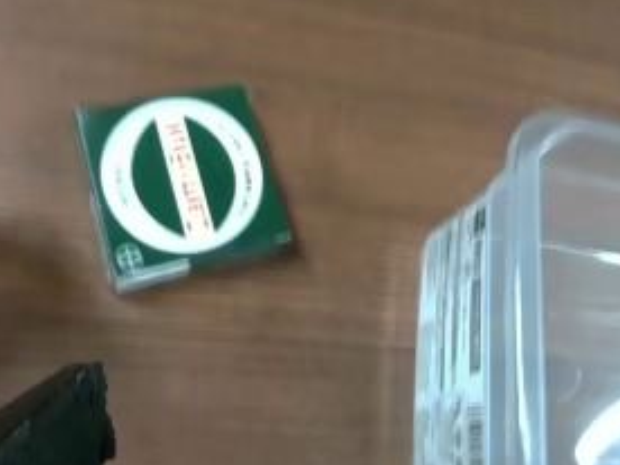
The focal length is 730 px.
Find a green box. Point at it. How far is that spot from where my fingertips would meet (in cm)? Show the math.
Where the fingertips would meet: pixel (371, 401), depth ≈ 9.5 cm
Green box: pixel (189, 216), depth ≈ 25.2 cm
Forward = object depth − fingertip depth = 25.2 − 9.5 = 15.7 cm
Right of the fingertips ≈ -6.5 cm
Down from the fingertips ≈ -0.8 cm
Distance = √(forward² + right² + down²) = √(15.7² + (-6.5)² + (-0.8)²) = 17.0 cm
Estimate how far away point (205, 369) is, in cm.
25.9
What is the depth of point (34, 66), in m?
0.28
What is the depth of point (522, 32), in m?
0.37
